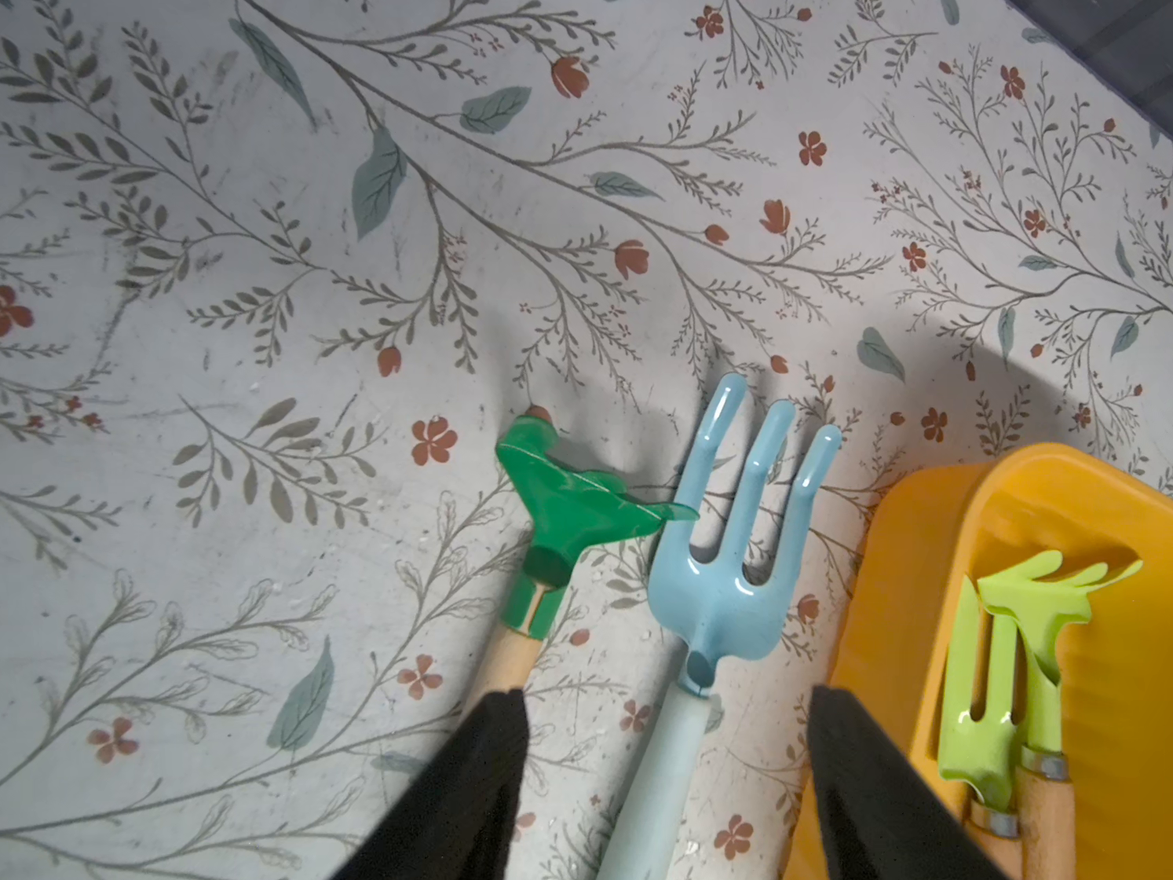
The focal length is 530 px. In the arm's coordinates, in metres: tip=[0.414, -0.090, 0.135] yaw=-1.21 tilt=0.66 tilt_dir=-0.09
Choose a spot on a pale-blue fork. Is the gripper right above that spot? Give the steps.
Pale-blue fork: at (729, 592)
Going straight down, the gripper lands at: (567, 597)
Gap right in the image ≈ 0.068 m
Gap up in the image ≈ -0.003 m
Image right, in the arm's axes = (cos(yaw), sin(yaw)) = (cos(-1.21), sin(-1.21)) = (0.353, -0.936)
Image up, in the arm's axes = (-sin(yaw), cos(yaw)) = (0.936, 0.353)
Move = gap right × image right + gap up × image up = 0.068 × (0.353, -0.936) + (-0.003) × (0.936, 0.353) = (0.021, -0.065) m
Target = tip + move = (0.414, -0.090) + (0.021, -0.065) = (0.435, -0.155) m
Length of the move = √(0.021² + (-0.065)²) = 0.068 m
Lined up (within 0.02 m)? 0.068 ≥ 0.02, so no
